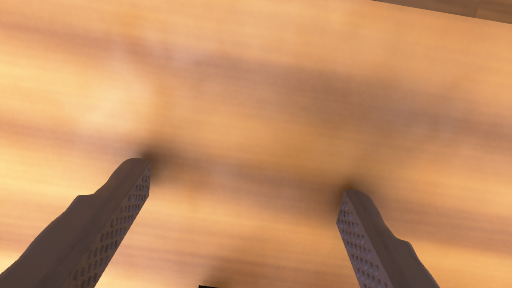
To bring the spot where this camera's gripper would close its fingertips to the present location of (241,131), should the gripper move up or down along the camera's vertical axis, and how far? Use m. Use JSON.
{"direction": "up", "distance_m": 0.026}

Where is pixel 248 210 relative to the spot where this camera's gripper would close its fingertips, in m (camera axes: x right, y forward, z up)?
(0.001, 0.012, -0.010)

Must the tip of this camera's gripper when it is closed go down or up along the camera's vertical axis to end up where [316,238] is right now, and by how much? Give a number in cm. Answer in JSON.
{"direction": "down", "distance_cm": 2.3}

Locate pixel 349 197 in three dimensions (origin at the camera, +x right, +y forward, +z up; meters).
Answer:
(0.038, 0.158, -0.022)

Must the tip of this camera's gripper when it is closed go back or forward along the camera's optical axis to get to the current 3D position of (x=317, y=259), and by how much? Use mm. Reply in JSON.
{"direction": "forward", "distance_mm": 20}

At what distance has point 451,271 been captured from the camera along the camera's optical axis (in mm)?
188

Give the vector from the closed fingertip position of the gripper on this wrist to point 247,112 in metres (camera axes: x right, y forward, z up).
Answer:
(0.001, -0.003, 0.034)

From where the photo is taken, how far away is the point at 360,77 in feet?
0.523

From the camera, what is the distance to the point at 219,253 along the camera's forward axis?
18.6 centimetres

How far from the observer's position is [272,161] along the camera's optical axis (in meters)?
0.171

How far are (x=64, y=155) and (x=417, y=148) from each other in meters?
0.153

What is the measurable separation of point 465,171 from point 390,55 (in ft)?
0.206

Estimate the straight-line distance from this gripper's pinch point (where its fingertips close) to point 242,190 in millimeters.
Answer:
9

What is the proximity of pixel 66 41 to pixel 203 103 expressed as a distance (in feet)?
0.193

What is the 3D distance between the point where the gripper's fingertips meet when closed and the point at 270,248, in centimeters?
3.5

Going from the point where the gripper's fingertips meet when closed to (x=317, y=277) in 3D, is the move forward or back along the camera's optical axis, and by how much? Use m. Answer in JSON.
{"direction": "forward", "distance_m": 0.023}

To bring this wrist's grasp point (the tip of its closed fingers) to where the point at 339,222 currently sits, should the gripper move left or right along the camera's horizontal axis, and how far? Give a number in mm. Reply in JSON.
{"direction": "right", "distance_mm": 39}

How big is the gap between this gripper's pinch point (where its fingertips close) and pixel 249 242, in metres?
0.031

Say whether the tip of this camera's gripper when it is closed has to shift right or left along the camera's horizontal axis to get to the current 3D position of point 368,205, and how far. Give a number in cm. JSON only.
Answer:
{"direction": "right", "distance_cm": 4.8}

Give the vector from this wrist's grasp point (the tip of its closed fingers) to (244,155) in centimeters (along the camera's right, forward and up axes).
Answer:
(-0.1, 0.3, 1.6)
